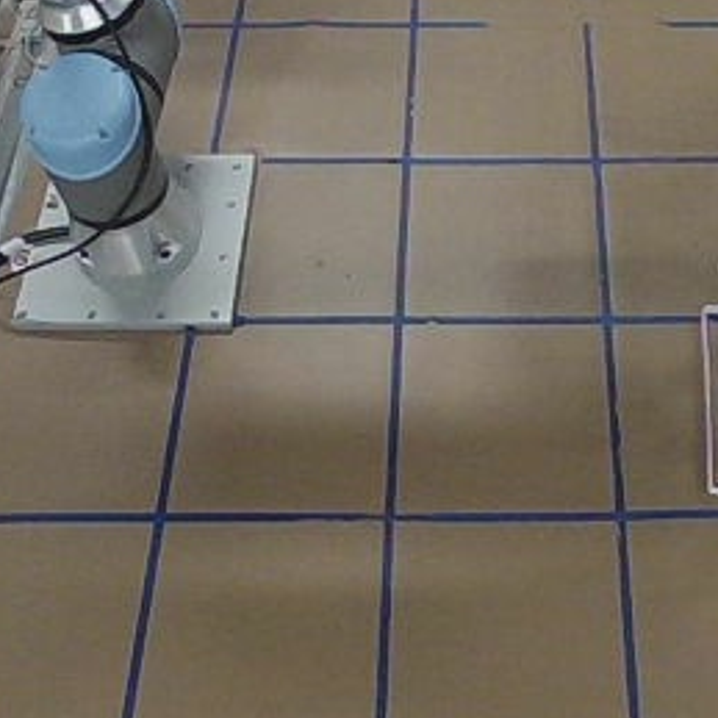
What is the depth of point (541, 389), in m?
1.135
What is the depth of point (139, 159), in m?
1.075
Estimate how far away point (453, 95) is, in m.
1.354
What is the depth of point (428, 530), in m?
1.054
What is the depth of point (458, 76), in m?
1.373
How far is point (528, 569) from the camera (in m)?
1.035
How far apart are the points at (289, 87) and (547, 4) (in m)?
0.382
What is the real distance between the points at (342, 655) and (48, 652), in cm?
28.6
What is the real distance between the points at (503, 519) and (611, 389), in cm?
19.5
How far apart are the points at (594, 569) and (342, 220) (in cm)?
53.1
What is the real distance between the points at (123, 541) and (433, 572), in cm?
32.2
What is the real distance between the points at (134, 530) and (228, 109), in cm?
58.2
